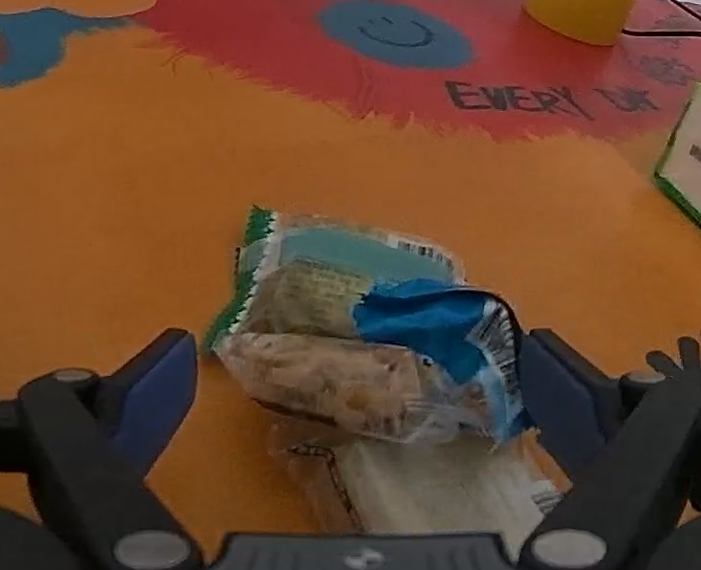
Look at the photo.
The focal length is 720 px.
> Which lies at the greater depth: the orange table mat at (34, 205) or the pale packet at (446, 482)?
the orange table mat
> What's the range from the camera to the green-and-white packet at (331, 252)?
20.9 cm
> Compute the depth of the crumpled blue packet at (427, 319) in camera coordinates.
16.6 cm
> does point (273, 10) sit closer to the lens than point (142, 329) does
no
